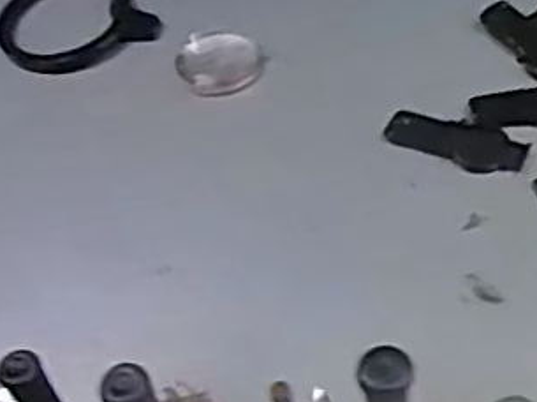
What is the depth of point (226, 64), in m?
0.763
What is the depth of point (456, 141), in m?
0.694
